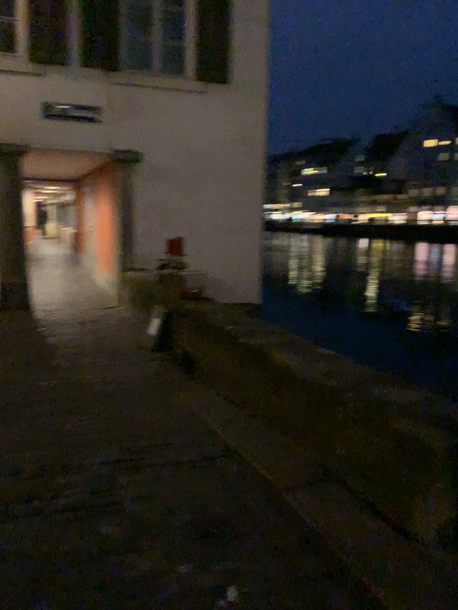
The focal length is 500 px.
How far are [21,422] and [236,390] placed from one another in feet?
5.05

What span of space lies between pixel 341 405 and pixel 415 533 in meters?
0.70

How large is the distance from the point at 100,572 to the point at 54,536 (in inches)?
12.5

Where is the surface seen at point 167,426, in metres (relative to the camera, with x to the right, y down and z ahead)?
(-0.41, 0.87, 3.41)

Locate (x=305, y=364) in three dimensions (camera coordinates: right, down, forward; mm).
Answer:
(471, 404, 3068)

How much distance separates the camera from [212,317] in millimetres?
4492

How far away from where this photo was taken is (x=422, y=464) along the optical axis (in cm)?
210

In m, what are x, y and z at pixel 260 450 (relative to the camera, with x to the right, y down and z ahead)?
(0.19, 0.90, 2.98)

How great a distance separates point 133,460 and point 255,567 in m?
1.10

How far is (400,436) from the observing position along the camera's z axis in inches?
86.7

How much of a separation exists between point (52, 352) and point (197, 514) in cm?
307

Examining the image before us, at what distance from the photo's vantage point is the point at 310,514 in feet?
7.65

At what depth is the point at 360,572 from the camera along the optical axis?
196 centimetres

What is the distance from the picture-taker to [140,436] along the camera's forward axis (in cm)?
324

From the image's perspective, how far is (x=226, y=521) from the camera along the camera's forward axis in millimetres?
2336

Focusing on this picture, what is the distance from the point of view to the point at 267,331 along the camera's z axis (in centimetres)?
382

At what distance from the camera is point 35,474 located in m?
2.66
